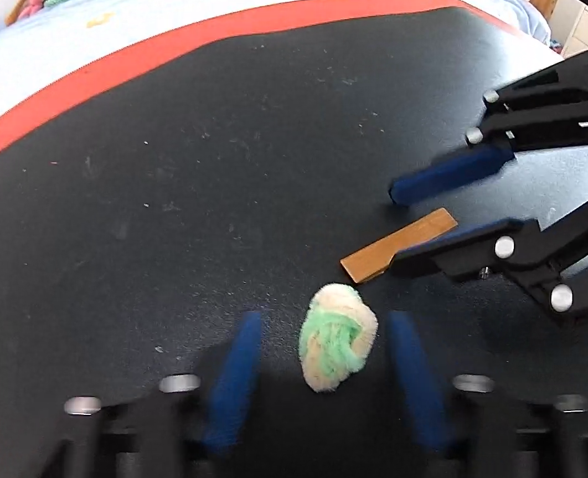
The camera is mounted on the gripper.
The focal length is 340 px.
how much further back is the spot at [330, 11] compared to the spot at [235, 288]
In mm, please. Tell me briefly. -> Just about 164 mm.
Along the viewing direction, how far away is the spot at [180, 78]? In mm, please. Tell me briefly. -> Depth: 222 mm.
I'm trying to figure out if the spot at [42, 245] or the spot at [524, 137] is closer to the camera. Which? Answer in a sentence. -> That would be the spot at [524, 137].
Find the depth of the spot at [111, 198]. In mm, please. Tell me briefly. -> Depth: 162 mm.
